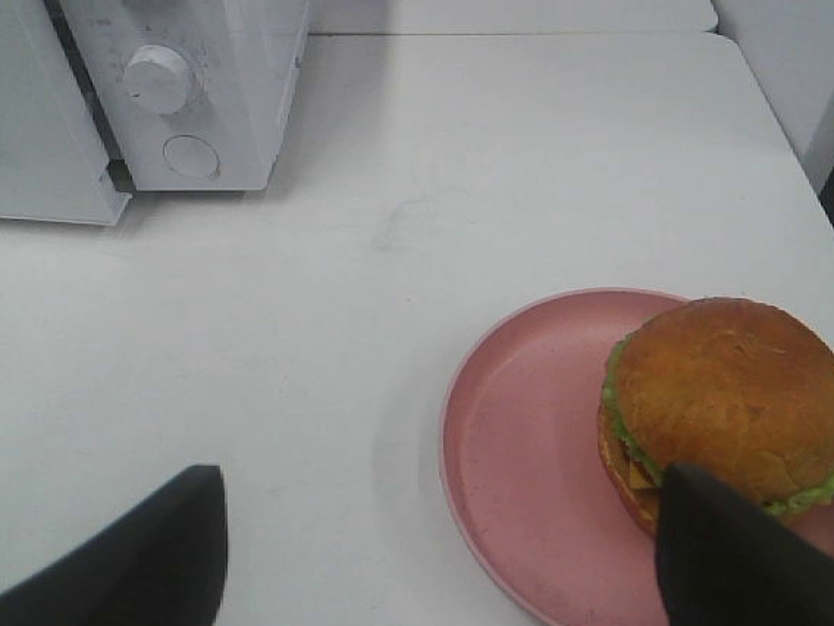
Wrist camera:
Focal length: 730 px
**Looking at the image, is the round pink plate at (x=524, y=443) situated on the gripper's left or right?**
The answer is right.

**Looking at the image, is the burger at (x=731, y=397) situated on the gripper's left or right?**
The answer is right.

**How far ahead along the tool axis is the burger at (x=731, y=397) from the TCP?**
Looks like 164 mm.

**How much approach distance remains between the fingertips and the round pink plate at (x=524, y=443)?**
About 240 mm, forward only.

